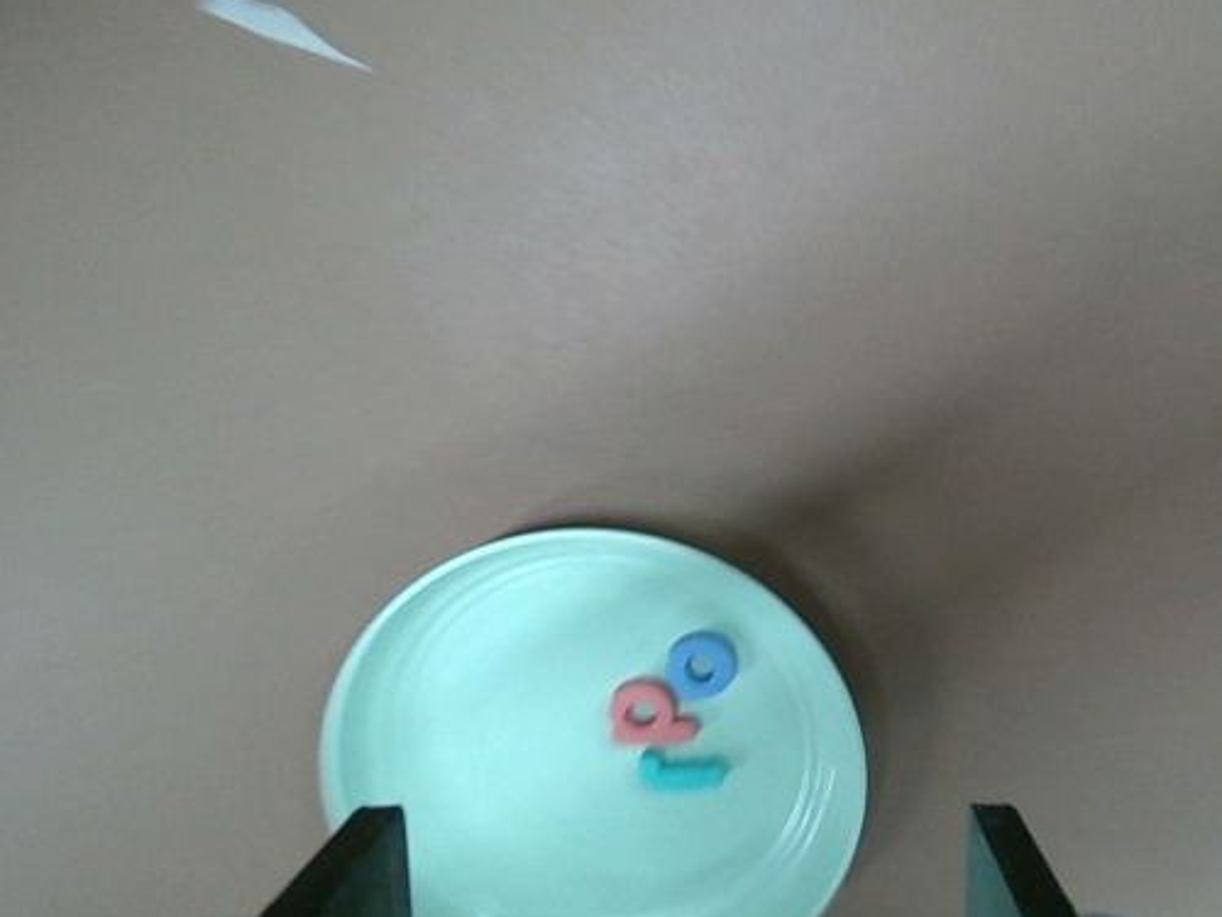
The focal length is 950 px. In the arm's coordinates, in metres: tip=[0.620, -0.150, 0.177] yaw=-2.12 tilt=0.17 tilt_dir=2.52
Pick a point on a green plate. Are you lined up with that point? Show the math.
Green plate: pixel (600, 874)
Going straight down, the gripper lands at: (728, 508)
Gap right in the image ≈ -0.054 m
Gap up in the image ≈ -0.147 m
Image right, in the arm's axes = (cos(yaw), sin(yaw)) = (cos(-2.12), sin(-2.12)) = (-0.522, -0.853)
Image up, in the arm's axes = (-sin(yaw), cos(yaw)) = (0.853, -0.522)
Move = gap right * image right + gap up * image up = -0.054 * (-0.522, -0.853) + (-0.147) * (0.853, -0.522) = (-0.097, 0.123) m
Goal = tip + move = (0.620, -0.150) + (-0.097, 0.123) = (0.523, -0.027) m
Length of the move = sqrt((-0.097)^2 + 0.123^2) = 0.157 m
Lined up (within 0.02 m)? 0.157 >= 0.02, so no
